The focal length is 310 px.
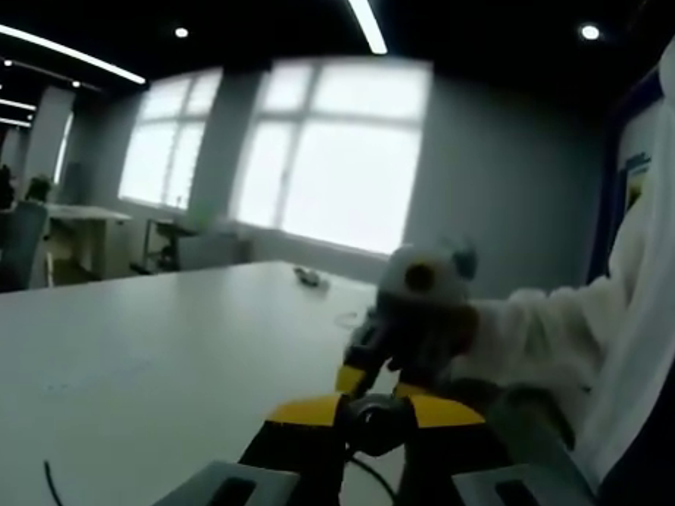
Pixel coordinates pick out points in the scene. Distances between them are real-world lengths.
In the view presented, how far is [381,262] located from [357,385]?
2329mm

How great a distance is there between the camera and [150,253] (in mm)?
2921

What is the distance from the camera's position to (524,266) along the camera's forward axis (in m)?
2.12

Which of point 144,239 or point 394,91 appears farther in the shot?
point 144,239

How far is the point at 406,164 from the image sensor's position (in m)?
2.41

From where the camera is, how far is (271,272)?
70.46 inches

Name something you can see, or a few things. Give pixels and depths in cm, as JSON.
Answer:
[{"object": "gland", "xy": [372, 418], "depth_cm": 9.0}]

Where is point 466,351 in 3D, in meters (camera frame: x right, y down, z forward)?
(0.143, 0.112, 0.316)

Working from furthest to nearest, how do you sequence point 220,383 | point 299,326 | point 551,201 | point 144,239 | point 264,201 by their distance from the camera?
point 144,239
point 264,201
point 551,201
point 299,326
point 220,383

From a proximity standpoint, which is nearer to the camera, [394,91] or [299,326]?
[299,326]

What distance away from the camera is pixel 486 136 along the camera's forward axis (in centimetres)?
216.0

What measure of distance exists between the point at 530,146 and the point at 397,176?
1.15m

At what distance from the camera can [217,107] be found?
117.32 inches

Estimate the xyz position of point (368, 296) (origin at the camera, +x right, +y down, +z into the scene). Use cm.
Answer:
(16.8, 23.8, 169.5)

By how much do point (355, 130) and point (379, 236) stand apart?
94.1cm

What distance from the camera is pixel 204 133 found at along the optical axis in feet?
9.98

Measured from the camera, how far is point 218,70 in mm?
2970

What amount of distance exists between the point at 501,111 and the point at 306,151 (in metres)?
1.73
